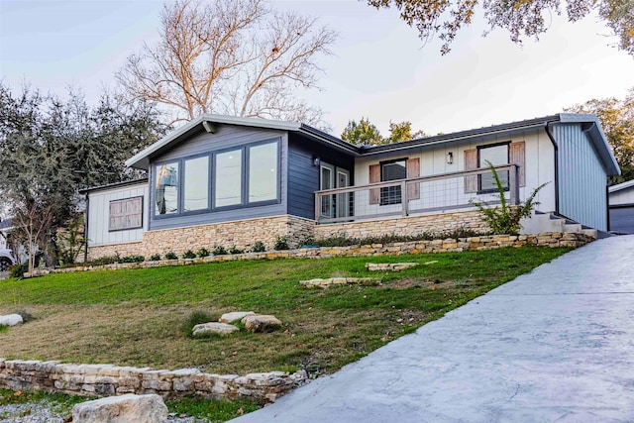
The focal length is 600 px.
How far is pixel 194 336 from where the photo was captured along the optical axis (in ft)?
23.4

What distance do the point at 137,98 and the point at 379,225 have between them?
15.9m

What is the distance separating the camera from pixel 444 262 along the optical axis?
10.6 meters

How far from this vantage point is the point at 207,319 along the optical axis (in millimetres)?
7754

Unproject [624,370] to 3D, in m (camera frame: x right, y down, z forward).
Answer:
(2.13, 1.10, 4.18)

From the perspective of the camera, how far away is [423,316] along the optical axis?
677cm

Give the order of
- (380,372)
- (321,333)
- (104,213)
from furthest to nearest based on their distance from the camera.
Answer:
(104,213), (321,333), (380,372)

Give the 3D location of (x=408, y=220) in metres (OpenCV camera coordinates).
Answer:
(2.15, 0.21, 14.20)

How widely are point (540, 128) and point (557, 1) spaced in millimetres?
3142

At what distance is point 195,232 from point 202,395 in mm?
11713

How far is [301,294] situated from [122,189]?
12.5 metres

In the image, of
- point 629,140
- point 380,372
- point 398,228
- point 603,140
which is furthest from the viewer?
point 629,140

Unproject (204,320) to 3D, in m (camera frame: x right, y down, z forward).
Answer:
(-1.43, 1.39, 7.70)

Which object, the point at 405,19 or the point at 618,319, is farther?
the point at 405,19

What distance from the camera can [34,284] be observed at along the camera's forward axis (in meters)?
15.7

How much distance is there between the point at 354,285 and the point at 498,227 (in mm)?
4525

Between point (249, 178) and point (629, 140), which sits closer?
point (249, 178)

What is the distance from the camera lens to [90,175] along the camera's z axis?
2333cm

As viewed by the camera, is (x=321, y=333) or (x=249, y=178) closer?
(x=321, y=333)

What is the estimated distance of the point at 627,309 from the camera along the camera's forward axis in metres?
5.95

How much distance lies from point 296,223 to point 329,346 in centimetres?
928

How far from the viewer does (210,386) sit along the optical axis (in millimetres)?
5301

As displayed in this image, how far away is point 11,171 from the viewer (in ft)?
69.7
